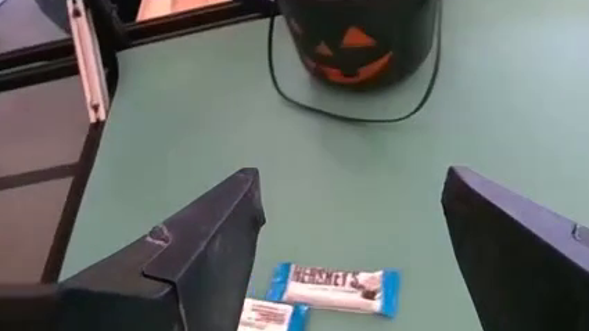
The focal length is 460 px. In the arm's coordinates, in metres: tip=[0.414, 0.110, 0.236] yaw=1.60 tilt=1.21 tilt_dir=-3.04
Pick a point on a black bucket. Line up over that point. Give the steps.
Black bucket: pixel (356, 0)
Spot straight below the gripper: below the image
Error right in the image ≈ 0.002 m
Error up in the image ≈ 0.281 m
Image right, in the arm's axes = (cos(yaw), sin(yaw)) = (cos(1.60), sin(1.60)) = (-0.029, 1.000)
Image up, in the arm's axes = (-sin(yaw), cos(yaw)) = (-1.000, -0.029)
Move = error right * image right + error up * image up = 0.002 * (-0.029, 1.000) + 0.281 * (-1.000, -0.029) = (-0.281, -0.006) m
Goal = tip + move = (0.414, 0.110) + (-0.281, -0.006) = (0.133, 0.104) m
Length of the move = sqrt((-0.281)^2 + (-0.006)^2) = 0.281 m
Already lined up (within 0.02 m)? 0.281 >= 0.02, so no
